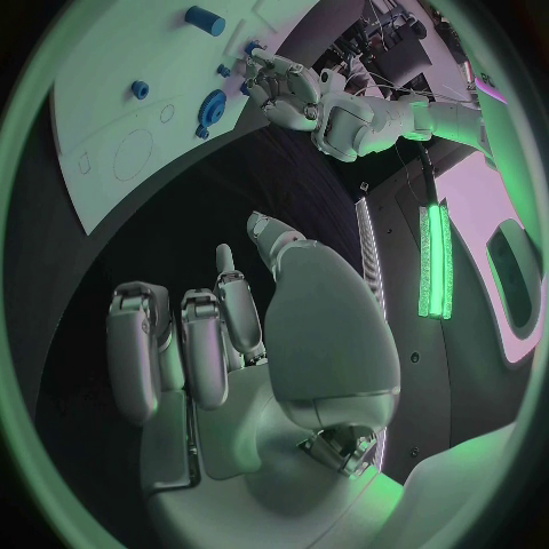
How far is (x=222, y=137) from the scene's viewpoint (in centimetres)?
36.3

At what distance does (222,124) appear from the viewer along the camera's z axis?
0.282 m

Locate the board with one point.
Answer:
(109, 137)

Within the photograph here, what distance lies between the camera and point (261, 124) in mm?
531

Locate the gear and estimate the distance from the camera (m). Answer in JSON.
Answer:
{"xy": [213, 111], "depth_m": 0.195}

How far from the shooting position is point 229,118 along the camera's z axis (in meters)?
0.286

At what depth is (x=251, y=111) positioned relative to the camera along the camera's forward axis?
373mm

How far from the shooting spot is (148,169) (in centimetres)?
17.1
